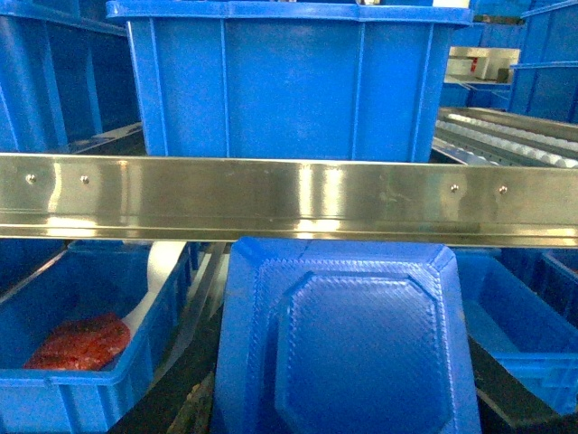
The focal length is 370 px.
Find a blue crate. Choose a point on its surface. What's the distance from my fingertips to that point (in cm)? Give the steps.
Where the fingertips would meet: at (329, 309), depth ≈ 10.0 cm
Blue crate: at (241, 79), depth ≈ 35.5 cm
Ahead = object depth - fingertip depth = 35.5 - 10.0 = 25.5 cm
Right of the fingertips ≈ -6.3 cm
Down from the fingertips ≈ -16.7 cm
Straight-line distance = sqrt(ahead^2 + right^2 + down^2) = sqrt(25.5^2 + (-6.3)^2 + (-16.7)^2) = 31.1 cm
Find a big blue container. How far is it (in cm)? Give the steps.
Pixel: (344, 339)
Edge pixels: (221, 335), (465, 335)
Span in pixels = 465 - 221 = 244 px
Physical span ≈ 4.4 cm
Distance = focal length * physical span / span in pixels = 370 * 4.4 / 244 = 6.7 cm
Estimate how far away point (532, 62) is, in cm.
113.7
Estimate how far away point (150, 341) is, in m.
0.75
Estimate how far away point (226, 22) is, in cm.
33.4
